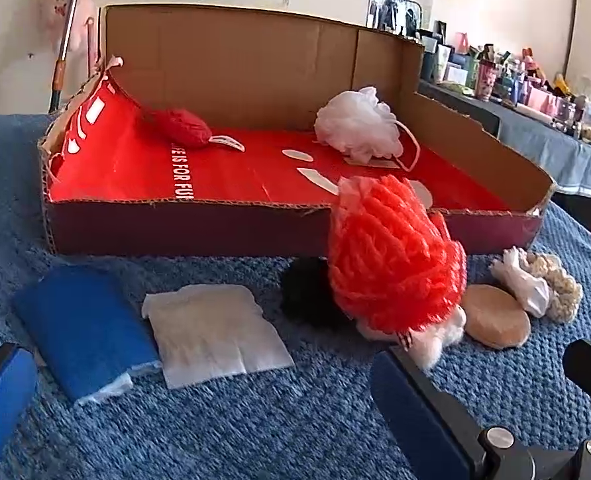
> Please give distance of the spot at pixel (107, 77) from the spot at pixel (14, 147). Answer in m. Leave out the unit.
0.119
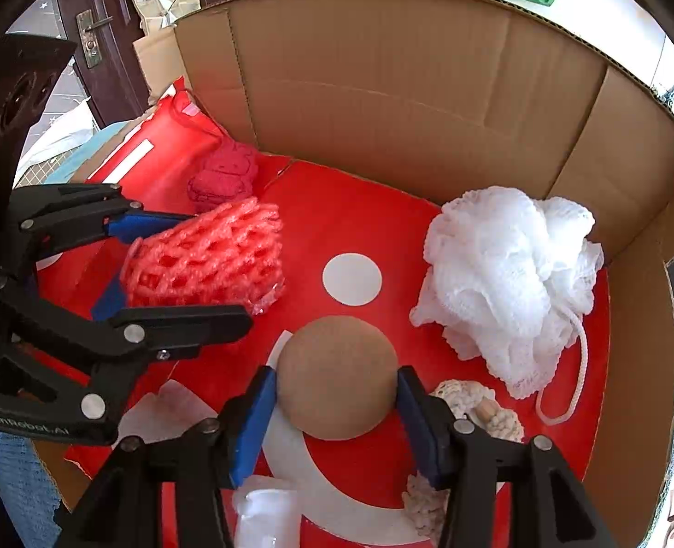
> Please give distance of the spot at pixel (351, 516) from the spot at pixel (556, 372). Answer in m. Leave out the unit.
0.129
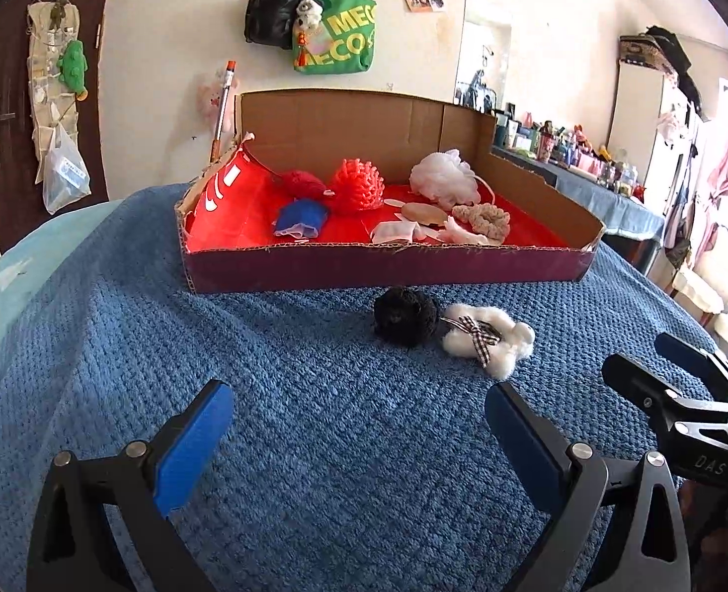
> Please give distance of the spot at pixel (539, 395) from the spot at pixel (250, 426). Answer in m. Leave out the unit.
0.153
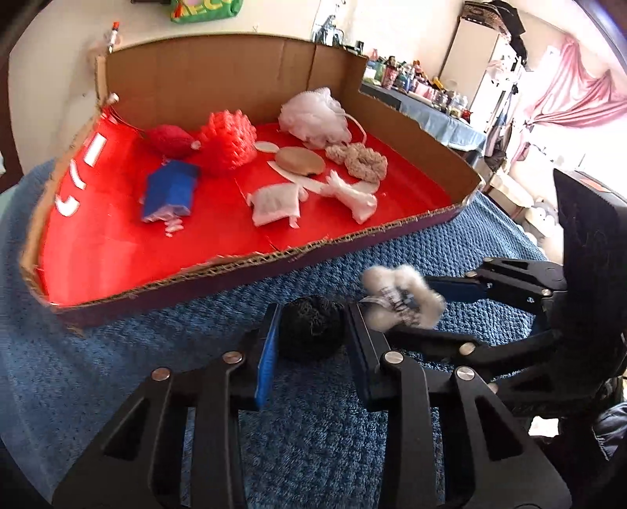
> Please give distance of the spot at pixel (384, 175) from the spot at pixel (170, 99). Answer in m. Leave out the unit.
0.274
